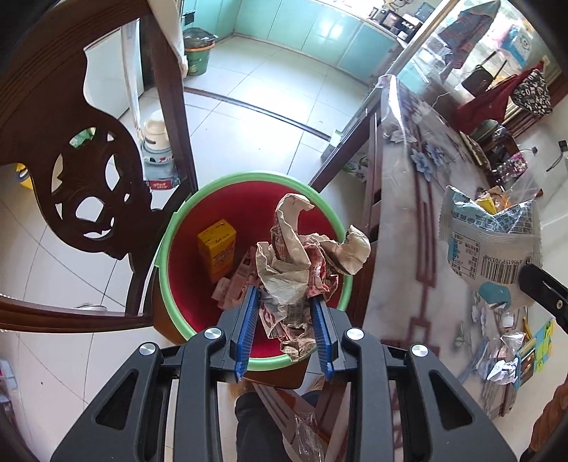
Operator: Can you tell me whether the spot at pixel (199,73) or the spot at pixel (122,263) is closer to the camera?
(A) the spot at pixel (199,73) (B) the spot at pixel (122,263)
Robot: (B)
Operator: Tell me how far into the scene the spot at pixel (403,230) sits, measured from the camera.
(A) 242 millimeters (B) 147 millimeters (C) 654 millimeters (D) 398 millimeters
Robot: (A)
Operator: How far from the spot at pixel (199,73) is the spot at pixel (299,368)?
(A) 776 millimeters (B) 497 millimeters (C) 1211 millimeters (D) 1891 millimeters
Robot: (D)
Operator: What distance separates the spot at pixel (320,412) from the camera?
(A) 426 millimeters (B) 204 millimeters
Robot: (B)
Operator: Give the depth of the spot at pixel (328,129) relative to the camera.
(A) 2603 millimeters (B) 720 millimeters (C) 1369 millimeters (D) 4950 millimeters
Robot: (C)
